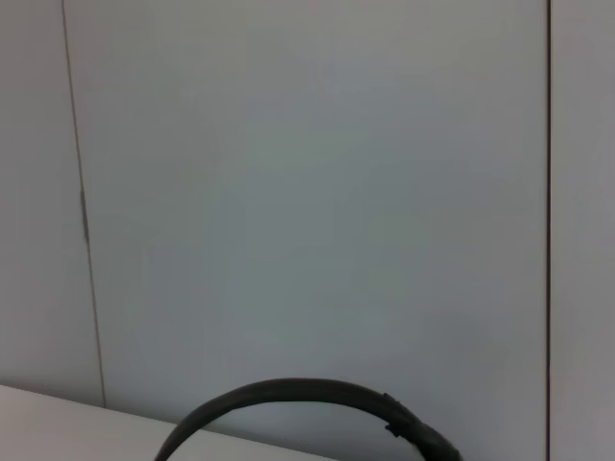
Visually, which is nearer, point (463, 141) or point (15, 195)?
point (463, 141)

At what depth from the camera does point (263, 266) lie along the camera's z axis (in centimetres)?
46.0

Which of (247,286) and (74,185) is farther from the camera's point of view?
(74,185)

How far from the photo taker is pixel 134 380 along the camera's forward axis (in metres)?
0.544

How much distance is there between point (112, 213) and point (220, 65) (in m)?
0.171

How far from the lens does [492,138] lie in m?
0.366

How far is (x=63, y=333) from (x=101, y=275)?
8.5 cm

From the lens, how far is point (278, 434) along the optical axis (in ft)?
1.579

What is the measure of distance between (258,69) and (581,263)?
0.844 feet

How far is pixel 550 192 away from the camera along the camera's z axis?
357 mm

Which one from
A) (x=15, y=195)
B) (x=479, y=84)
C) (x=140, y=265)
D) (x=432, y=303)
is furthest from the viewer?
(x=15, y=195)

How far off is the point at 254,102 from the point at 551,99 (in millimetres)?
207

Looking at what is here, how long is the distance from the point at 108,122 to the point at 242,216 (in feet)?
0.498

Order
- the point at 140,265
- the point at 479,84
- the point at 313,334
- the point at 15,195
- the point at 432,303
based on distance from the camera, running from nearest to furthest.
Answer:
1. the point at 479,84
2. the point at 432,303
3. the point at 313,334
4. the point at 140,265
5. the point at 15,195

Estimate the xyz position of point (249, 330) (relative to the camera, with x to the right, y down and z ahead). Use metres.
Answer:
(-0.053, 0.081, 0.477)

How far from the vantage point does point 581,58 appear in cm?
33.7

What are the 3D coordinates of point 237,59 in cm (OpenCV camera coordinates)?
(-5.7, -12.9, 43.7)

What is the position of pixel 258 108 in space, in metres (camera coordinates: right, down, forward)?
(-0.041, -0.093, 0.436)

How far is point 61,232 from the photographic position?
552 mm

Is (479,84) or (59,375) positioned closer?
(479,84)

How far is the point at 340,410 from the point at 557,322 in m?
0.176

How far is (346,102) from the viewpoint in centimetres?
40.5

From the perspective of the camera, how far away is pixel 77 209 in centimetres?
53.8
